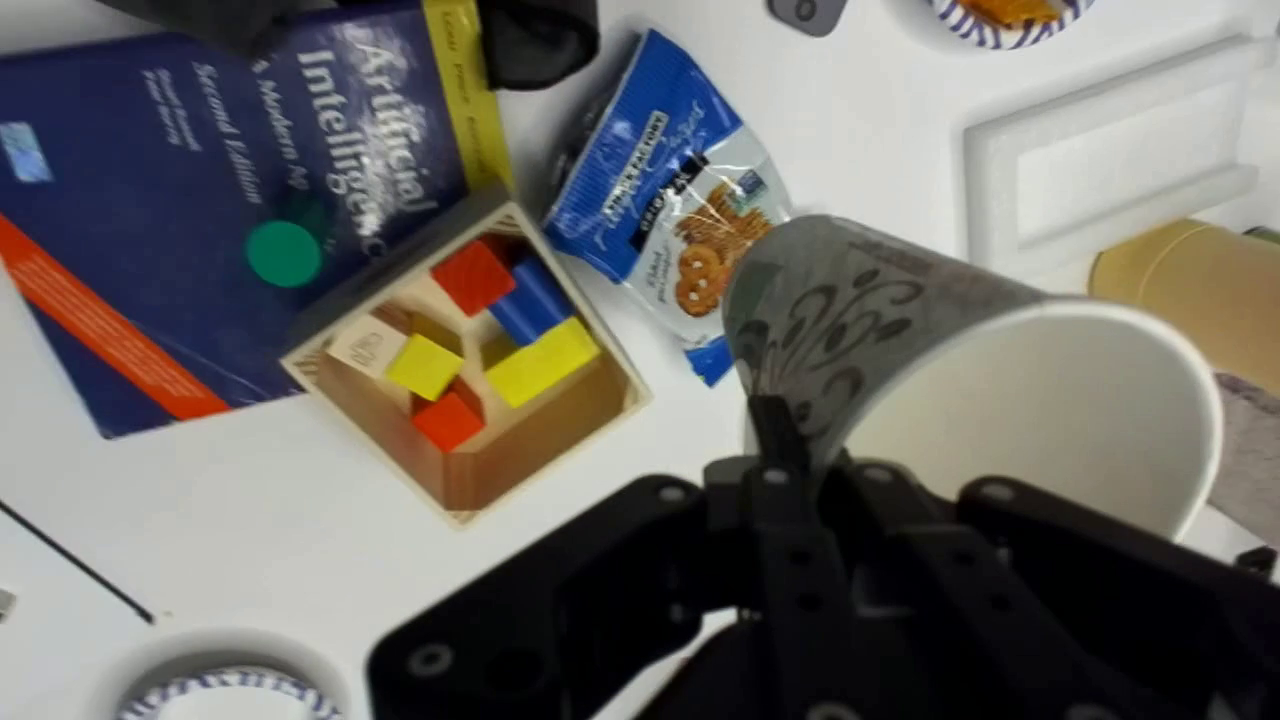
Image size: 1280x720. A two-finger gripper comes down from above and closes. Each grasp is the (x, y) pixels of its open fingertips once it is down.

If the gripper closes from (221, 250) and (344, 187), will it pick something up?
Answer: Yes

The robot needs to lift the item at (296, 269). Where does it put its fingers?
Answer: [[238, 207], [348, 260]]

